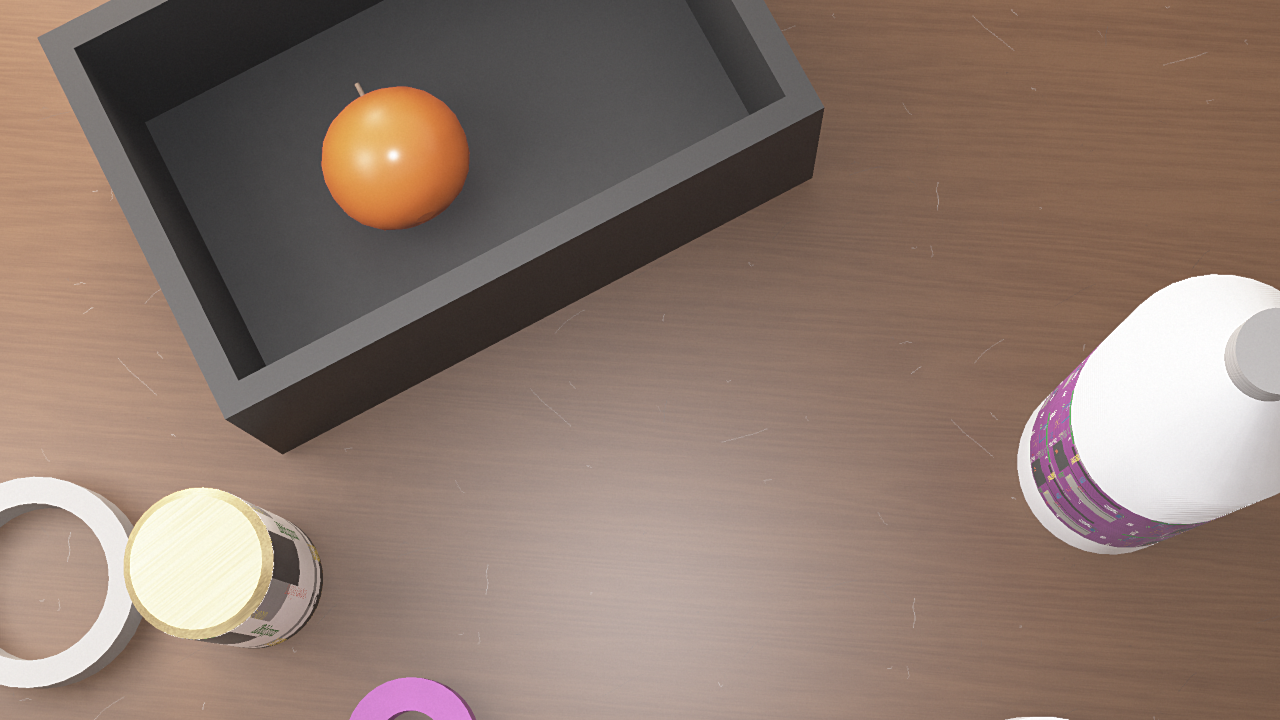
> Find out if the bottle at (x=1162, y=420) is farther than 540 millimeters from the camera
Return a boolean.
true
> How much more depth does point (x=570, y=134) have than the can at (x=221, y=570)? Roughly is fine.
152 millimeters
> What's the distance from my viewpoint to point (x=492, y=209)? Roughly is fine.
1028 millimeters
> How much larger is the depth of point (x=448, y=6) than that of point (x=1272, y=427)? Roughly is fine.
325 millimeters
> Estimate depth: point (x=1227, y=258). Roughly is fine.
1012 millimeters
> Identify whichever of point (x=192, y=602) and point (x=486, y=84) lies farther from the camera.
point (x=486, y=84)
